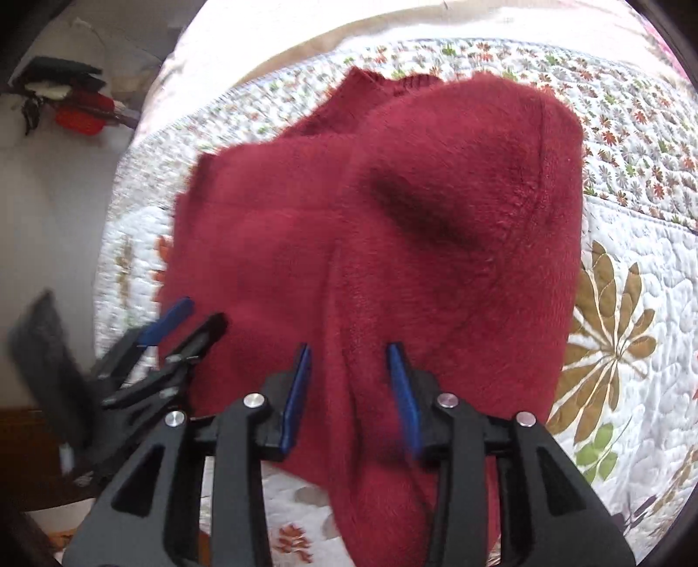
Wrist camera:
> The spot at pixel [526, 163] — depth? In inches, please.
3.6
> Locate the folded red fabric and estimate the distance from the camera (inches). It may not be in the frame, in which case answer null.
[392, 218], 4.8in
